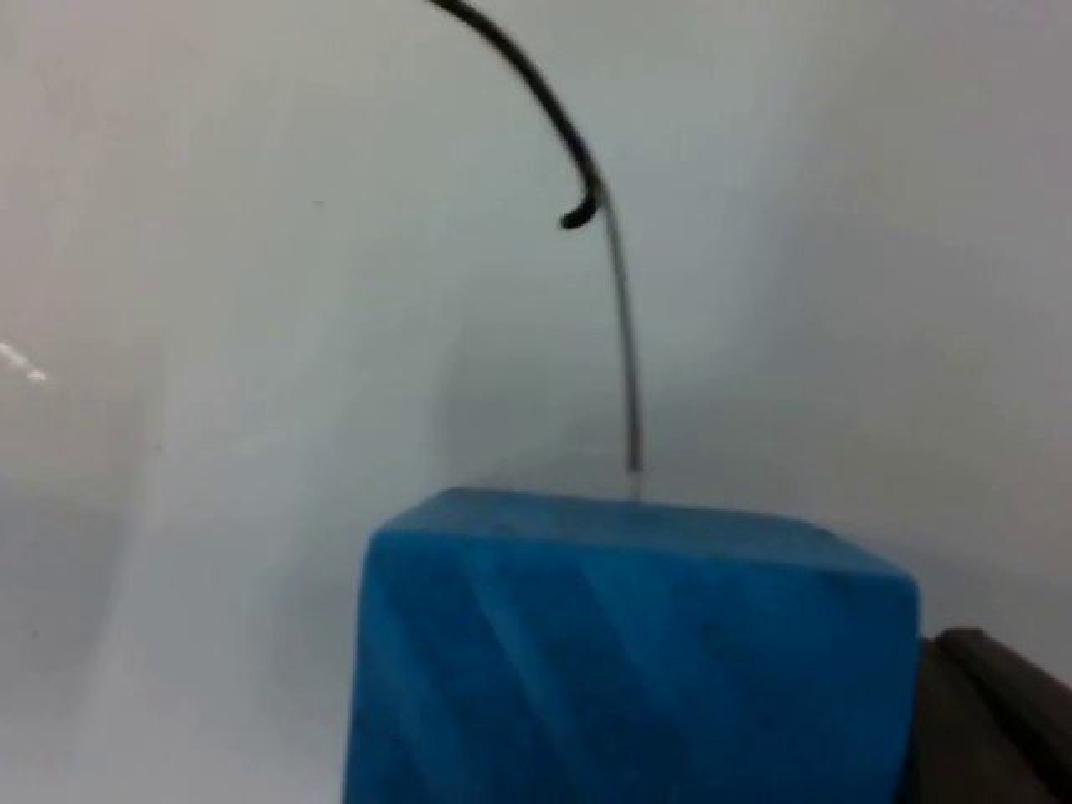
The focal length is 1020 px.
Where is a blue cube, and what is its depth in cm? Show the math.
Location: (563, 649)
Endpoints: (359, 646), (915, 646)
Span in the image = 915 − 359 = 556 px
Real span ≈ 5.1 cm
Depth = focal length × real span / span in the image = 1020 × 5.1 / 556 = 9.4 cm
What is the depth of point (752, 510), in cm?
14.4
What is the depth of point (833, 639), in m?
0.093
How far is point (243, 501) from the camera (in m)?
0.148
